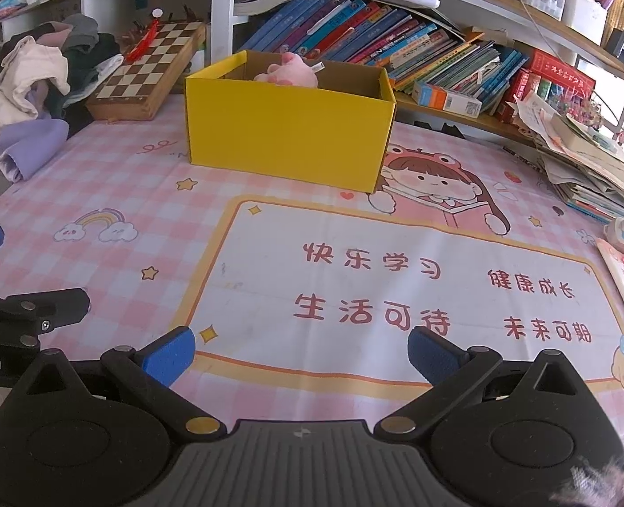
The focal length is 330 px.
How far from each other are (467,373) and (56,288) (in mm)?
316

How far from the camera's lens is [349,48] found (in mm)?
596

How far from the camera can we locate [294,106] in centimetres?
32.9

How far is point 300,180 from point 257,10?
42.1 cm

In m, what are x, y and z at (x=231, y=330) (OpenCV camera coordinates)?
(-0.060, 0.058, 0.237)

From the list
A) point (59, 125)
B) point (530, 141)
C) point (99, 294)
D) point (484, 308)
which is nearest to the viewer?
point (99, 294)

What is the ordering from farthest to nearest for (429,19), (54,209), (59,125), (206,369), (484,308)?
1. (429,19)
2. (59,125)
3. (54,209)
4. (484,308)
5. (206,369)

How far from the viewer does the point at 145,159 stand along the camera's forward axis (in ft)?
1.317

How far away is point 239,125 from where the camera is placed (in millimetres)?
354

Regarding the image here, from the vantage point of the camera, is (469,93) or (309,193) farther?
(469,93)

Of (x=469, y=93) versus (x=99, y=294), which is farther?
(x=469, y=93)

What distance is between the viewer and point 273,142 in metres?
0.363

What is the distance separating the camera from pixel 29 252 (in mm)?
257

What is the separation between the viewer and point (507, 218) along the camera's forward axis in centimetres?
40.5

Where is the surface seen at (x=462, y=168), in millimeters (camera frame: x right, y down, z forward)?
(249, -139, 494)

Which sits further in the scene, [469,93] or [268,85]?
[469,93]

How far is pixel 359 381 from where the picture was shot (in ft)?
0.720

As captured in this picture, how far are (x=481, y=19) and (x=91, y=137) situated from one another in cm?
90.4

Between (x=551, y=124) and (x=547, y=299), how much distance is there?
45.0cm

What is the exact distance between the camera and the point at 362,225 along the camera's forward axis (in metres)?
0.347

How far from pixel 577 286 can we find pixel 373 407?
12.78 inches

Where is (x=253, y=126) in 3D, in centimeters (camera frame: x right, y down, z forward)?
(-6.6, -14.4, 35.3)

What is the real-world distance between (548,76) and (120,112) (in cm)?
93.2
